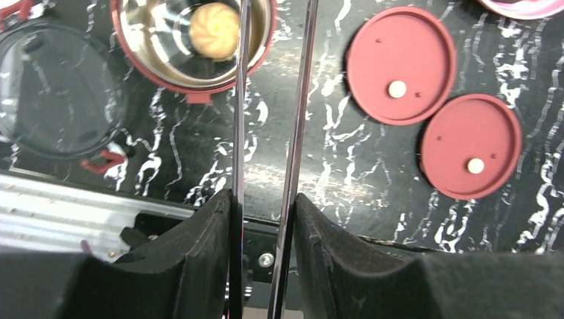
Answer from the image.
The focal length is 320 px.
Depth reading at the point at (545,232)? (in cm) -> 51.1
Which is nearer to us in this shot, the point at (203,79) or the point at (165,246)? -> point at (165,246)
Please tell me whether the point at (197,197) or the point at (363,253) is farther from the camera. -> point at (197,197)
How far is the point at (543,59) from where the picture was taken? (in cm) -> 45.2
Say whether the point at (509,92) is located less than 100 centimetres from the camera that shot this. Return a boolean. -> true
